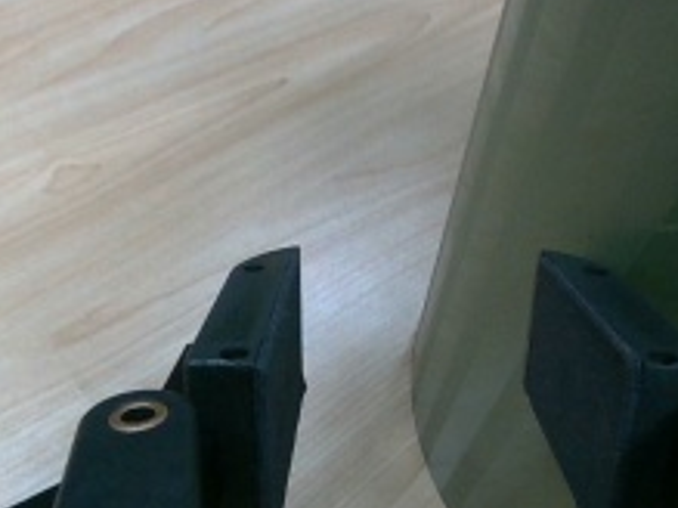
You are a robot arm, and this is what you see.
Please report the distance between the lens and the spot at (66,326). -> approximately 8.0 inches
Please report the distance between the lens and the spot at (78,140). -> approximately 10.0 inches
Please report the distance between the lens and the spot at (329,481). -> approximately 7.3 inches
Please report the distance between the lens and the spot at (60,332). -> approximately 8.0 inches
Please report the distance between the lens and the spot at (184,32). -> approximately 12.1 inches
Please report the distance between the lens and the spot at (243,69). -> approximately 11.7 inches
